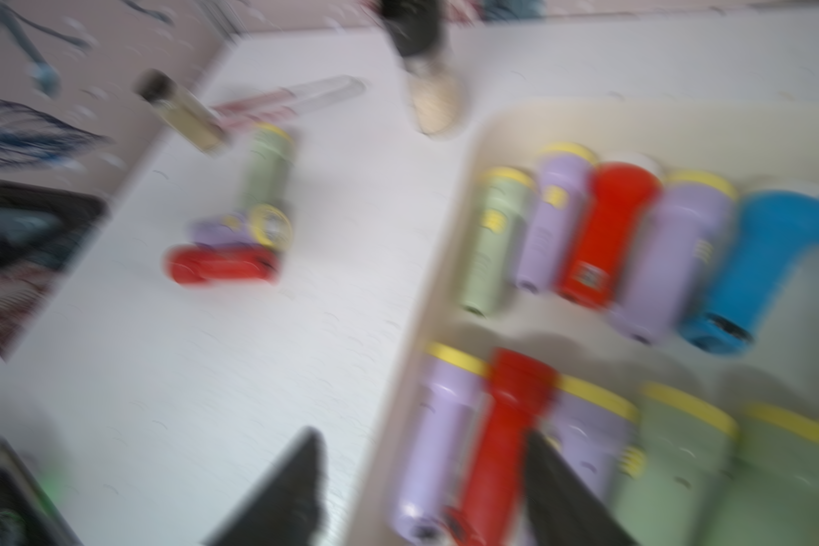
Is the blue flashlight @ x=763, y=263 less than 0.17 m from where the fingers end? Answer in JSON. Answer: {"value": false}
